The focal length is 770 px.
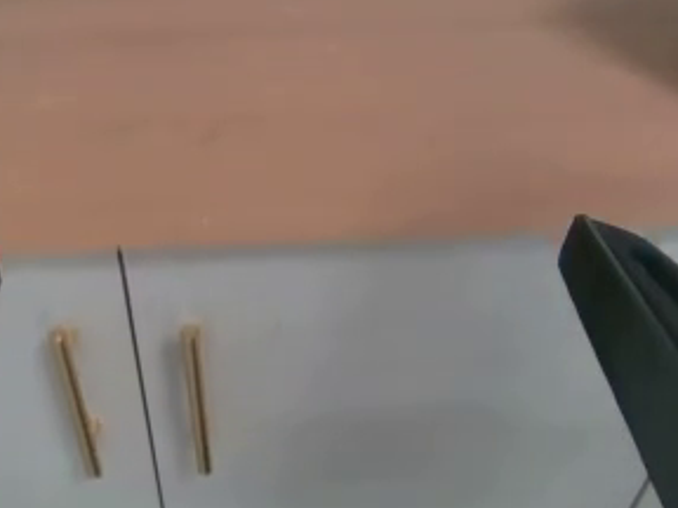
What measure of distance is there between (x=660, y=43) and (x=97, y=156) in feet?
1.411

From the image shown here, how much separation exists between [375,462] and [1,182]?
356 millimetres

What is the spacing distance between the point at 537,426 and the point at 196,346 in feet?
0.927

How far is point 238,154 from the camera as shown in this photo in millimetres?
479

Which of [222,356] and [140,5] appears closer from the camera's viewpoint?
[222,356]

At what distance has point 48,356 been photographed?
0.475 metres

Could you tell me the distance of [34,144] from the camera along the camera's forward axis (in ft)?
1.567

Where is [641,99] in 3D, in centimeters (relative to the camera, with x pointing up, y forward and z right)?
(10.2, 55.0, 19.8)

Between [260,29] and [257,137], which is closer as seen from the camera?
[257,137]

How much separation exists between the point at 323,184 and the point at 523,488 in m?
0.361

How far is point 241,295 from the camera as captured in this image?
460 mm

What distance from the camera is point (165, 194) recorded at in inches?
17.39

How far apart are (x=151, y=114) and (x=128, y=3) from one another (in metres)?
0.208

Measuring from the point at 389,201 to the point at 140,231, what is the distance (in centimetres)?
14.1

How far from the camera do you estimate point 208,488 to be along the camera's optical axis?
0.615 meters

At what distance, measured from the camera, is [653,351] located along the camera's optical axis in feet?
0.384

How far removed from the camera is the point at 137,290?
445mm

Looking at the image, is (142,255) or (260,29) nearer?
(142,255)

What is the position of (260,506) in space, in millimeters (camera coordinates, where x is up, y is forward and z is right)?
(-215, 646, -69)

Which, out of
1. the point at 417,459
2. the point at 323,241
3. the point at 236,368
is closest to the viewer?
the point at 323,241

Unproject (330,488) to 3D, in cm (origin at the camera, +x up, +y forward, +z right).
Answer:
(-19.3, 63.5, -0.9)

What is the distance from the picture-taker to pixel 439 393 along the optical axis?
22.04 inches

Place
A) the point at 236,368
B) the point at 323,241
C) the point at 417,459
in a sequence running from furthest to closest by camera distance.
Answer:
the point at 417,459
the point at 236,368
the point at 323,241
